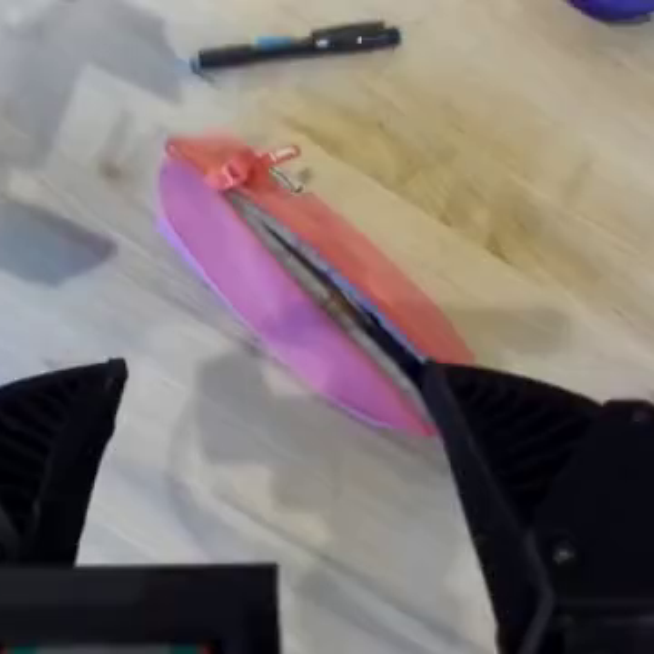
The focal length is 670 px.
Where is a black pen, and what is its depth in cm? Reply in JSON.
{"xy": [360, 37], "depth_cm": 41.7}
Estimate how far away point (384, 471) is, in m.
0.426
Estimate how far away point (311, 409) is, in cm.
42.6
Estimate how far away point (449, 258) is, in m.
0.425
